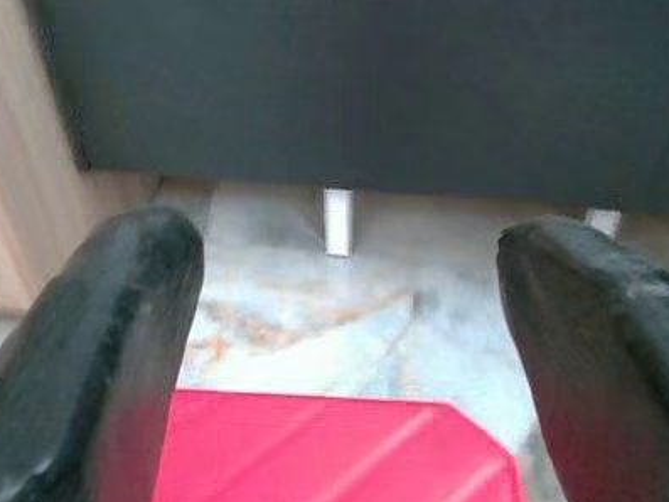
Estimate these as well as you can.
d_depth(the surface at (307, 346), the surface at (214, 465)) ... 25 inches
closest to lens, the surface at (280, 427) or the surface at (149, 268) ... the surface at (149, 268)
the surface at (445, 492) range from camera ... 15 inches
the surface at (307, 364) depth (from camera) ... 39 inches
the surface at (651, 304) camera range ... 3 inches
